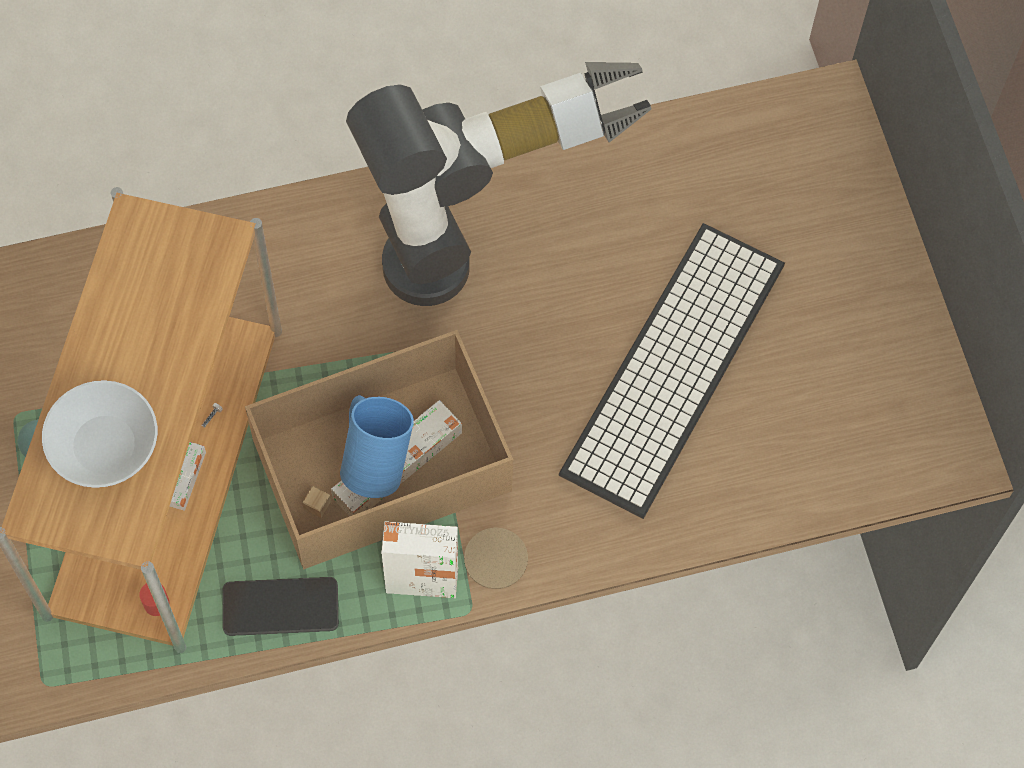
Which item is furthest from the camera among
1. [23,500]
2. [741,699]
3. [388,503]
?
[741,699]

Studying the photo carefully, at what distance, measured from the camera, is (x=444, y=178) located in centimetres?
295.3

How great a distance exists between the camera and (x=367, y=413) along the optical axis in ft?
9.861

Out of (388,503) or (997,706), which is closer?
(388,503)

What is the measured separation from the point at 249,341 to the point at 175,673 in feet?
1.558

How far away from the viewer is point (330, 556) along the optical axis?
9.981 ft

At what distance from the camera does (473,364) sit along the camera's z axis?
3168mm

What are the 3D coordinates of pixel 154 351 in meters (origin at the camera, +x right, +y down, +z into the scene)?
(-0.439, -0.040, 2.805)

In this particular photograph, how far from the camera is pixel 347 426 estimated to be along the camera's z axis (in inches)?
123.00

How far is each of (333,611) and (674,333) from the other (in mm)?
612

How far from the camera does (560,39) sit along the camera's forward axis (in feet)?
14.342

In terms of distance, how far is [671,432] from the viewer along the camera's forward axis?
3115mm

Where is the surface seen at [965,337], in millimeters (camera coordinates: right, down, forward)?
(627, -64, 3162)

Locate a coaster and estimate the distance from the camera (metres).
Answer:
(496, 558), 3.052 metres

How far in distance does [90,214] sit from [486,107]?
76.4 cm

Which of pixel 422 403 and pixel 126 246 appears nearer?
pixel 126 246

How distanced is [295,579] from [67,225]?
139.6cm

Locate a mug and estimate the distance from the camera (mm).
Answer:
(376, 446), 2944 mm

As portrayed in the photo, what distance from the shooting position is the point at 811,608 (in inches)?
154.94
